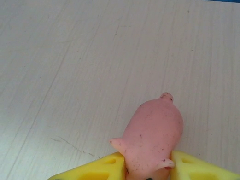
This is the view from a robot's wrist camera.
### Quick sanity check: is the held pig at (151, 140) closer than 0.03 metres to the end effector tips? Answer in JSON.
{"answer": true}

